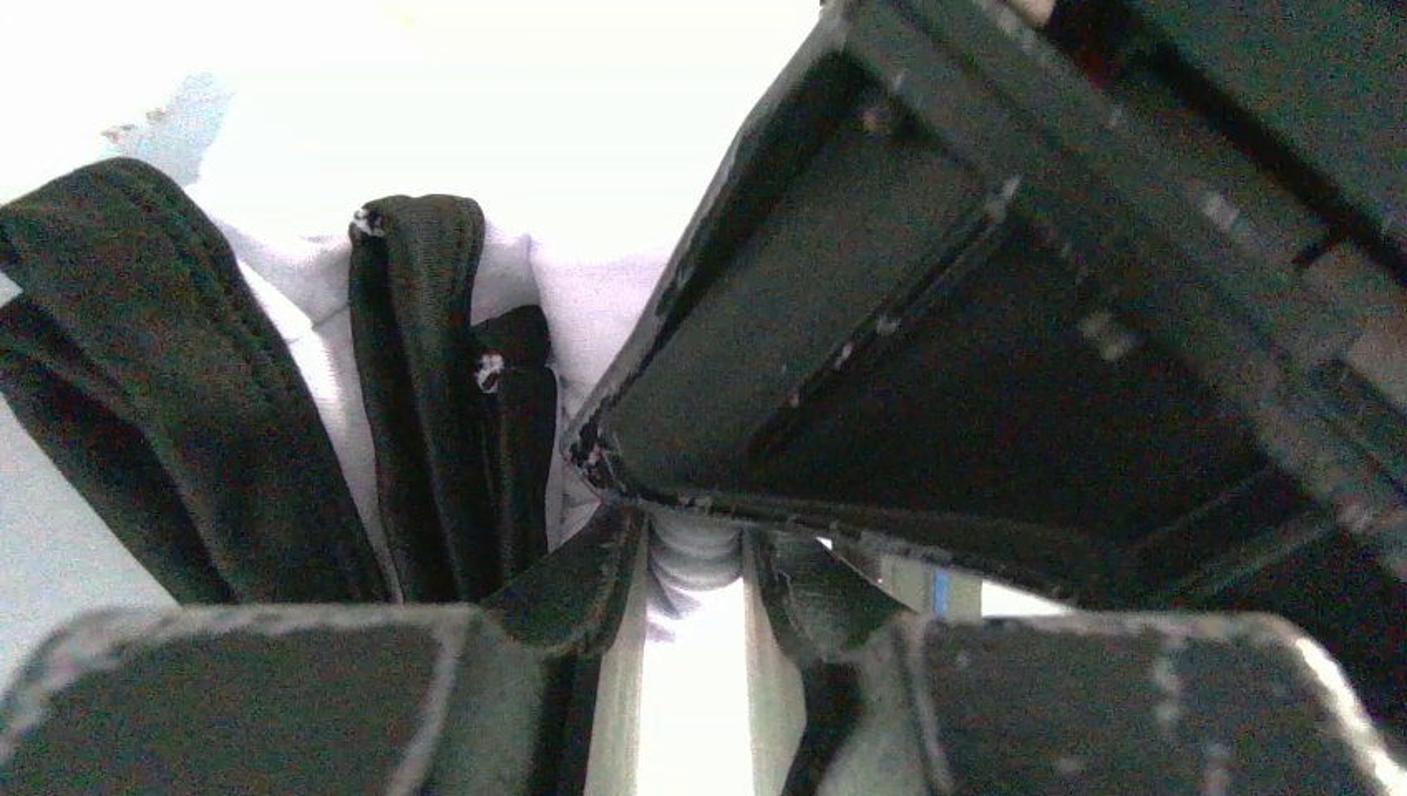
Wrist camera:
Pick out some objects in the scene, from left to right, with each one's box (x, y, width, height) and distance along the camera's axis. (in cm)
1. black fabric strap: [0, 159, 388, 443], 8.7 cm
2. black fabric strap: [350, 196, 206, 406], 12.1 cm

